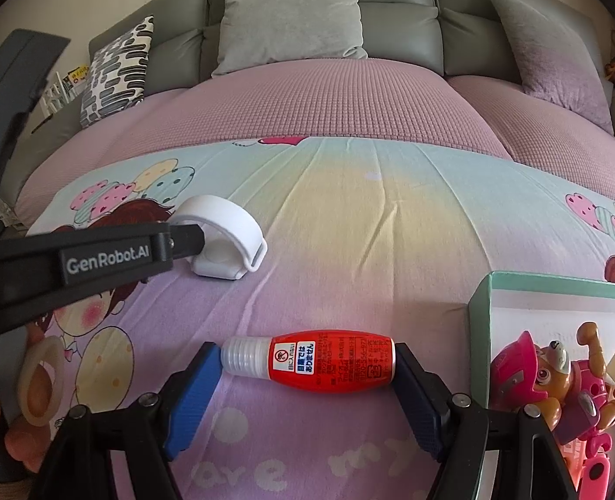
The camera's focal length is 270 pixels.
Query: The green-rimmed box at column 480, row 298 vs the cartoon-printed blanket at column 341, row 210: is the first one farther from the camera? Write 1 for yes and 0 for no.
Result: 0
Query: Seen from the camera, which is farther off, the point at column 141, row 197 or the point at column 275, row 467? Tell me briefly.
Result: My answer is the point at column 141, row 197.
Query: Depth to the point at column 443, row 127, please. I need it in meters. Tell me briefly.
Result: Close to 0.285 m.
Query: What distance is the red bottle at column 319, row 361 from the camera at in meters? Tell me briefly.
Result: About 0.099 m from the camera.
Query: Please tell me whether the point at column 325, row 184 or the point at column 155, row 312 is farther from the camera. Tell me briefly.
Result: The point at column 325, row 184, it's more distant.
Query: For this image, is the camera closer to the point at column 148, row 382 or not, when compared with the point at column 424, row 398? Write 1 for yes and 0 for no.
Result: 0
